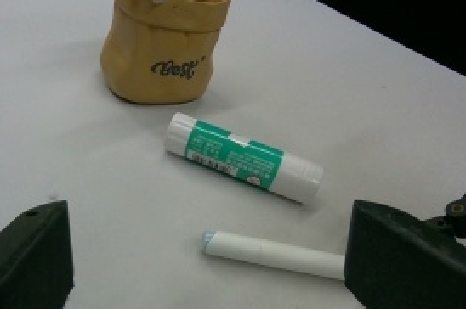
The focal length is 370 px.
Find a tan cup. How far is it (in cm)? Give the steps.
Pixel: (164, 46)
Edge pixels: (102, 48), (213, 48)
Apparent size = 213 - 102 = 111 px
Physical size ≈ 7.8 cm
Depth = focal length × physical size / apparent size = 370 × 7.8 / 111 = 26.0 cm
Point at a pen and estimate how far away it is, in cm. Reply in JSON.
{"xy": [276, 252], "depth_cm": 19.0}
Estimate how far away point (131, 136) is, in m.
0.25
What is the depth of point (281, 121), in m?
0.30
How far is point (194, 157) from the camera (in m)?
0.23
